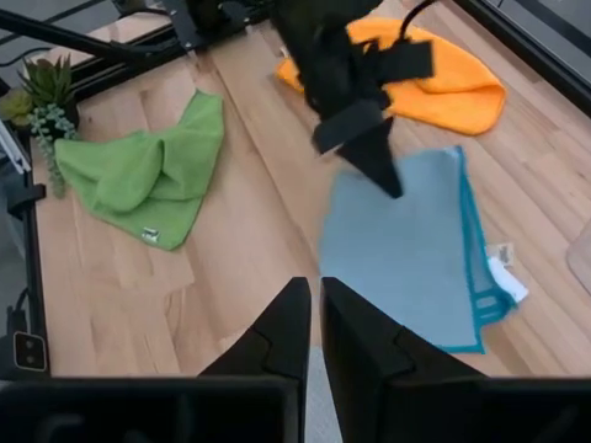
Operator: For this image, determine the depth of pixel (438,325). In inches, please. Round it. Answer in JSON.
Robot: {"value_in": 16}
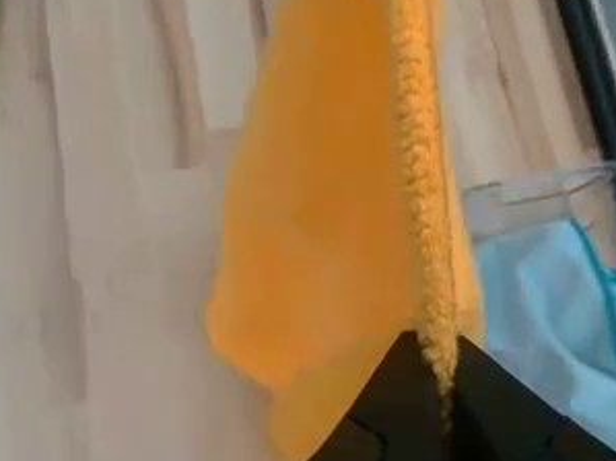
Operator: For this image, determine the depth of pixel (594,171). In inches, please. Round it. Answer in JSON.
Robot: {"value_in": 19}
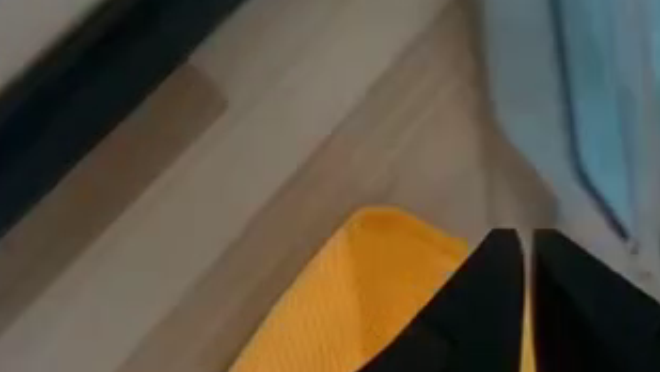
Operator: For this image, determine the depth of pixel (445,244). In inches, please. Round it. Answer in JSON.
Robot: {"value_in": 8}
